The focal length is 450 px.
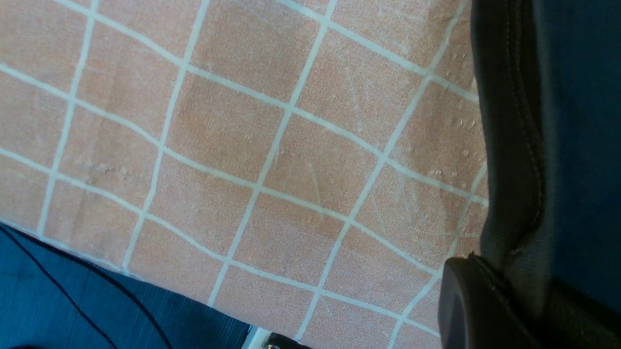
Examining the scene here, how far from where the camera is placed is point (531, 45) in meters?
0.170

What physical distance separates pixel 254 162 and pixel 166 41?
64mm

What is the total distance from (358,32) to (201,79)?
71mm

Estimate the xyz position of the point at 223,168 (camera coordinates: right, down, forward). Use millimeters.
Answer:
(-41, -3, 210)

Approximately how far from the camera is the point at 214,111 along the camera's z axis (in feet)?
0.661

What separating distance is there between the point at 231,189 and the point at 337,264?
0.065 meters

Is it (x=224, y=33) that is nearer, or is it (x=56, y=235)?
(x=224, y=33)

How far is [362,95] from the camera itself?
0.642 feet

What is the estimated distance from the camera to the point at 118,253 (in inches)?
9.06

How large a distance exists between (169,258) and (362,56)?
13.8 cm

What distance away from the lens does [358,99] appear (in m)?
0.197

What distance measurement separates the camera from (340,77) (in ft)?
0.637

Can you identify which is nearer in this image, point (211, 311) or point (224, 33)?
point (224, 33)

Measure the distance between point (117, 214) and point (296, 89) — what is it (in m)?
0.109

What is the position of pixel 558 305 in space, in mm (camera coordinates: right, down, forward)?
(52, 27, 93)

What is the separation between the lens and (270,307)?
9.26 inches

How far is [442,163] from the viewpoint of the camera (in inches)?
8.03

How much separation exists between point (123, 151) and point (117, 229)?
42 millimetres

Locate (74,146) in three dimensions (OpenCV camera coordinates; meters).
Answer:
(-0.110, -0.013, 0.211)

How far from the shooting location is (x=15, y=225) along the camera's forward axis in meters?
0.229

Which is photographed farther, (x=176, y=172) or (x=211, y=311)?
(x=211, y=311)
